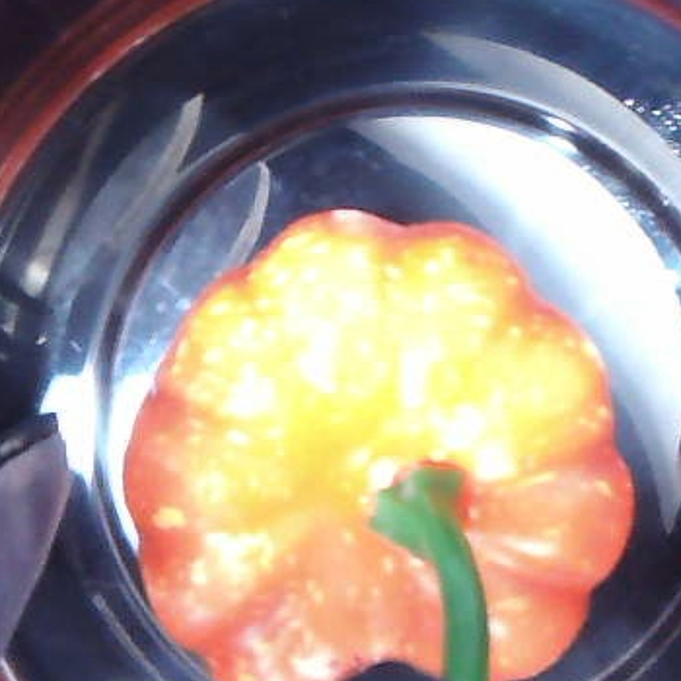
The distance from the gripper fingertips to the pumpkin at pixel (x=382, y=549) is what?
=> Looks like 2.1 centimeters.
